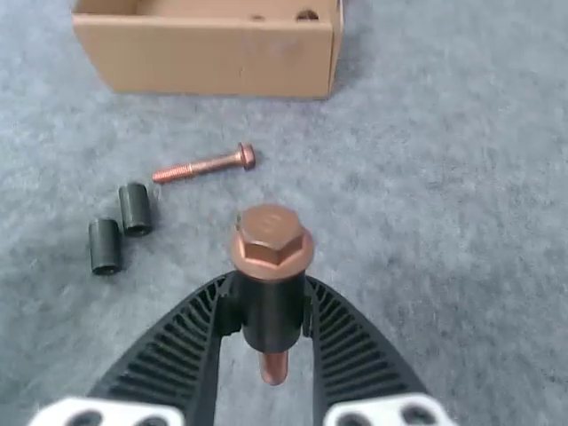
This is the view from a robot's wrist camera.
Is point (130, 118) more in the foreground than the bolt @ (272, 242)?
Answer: No.
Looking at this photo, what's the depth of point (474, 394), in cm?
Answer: Close to 22.4 centimeters.
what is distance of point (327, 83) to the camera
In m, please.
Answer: It's 0.310 meters away.
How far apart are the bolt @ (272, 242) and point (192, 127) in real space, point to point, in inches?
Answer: Close to 9.6 inches.
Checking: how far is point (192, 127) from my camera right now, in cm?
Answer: Roughly 31.6 centimeters from the viewpoint.
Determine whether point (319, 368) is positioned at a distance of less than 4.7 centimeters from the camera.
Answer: No.
